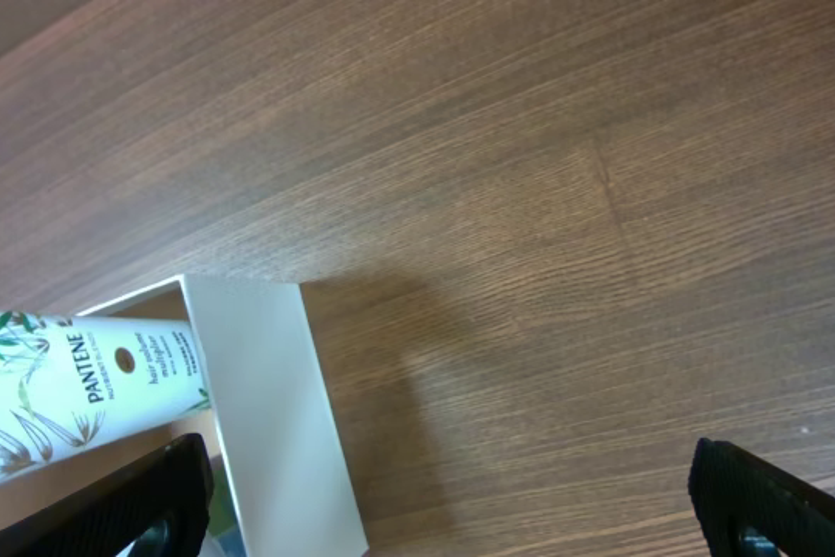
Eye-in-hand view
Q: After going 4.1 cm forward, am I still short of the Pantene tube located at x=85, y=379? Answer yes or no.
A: Yes
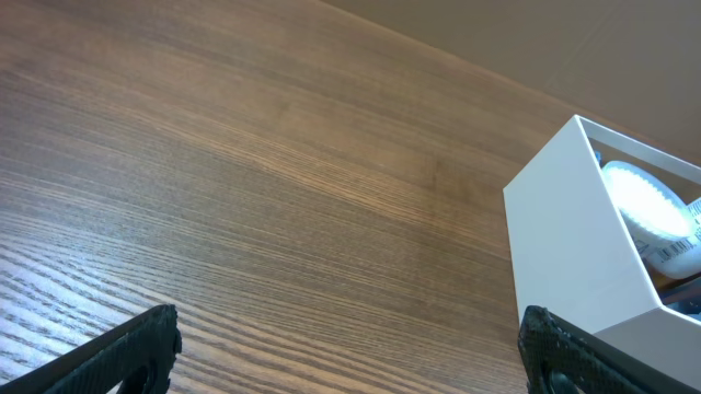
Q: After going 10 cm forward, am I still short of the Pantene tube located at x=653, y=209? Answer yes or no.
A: Yes
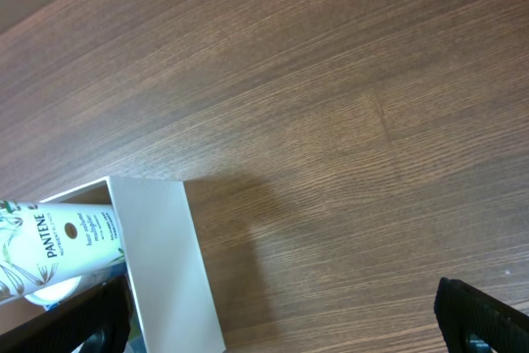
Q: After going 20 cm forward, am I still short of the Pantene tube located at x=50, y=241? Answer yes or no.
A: No
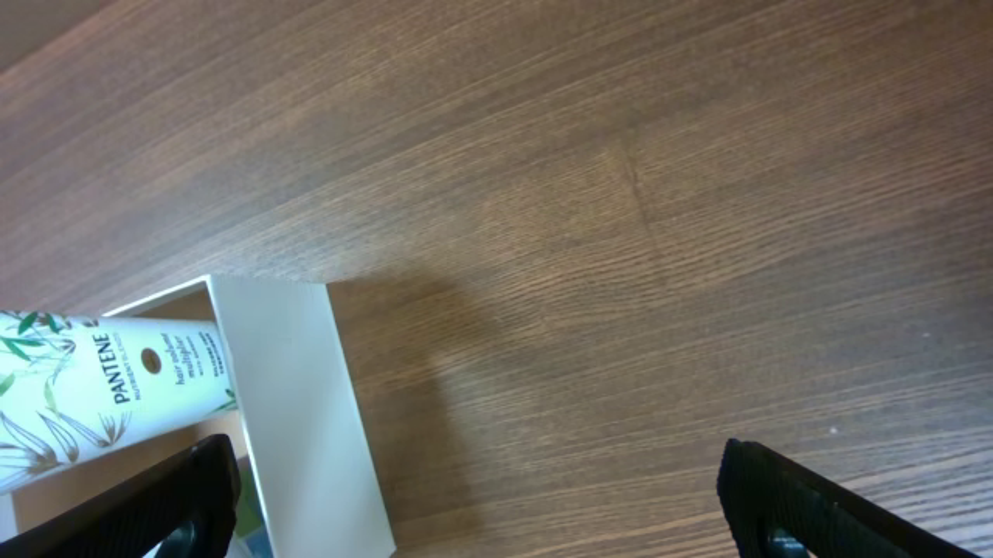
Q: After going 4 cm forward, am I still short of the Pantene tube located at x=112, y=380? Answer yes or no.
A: Yes
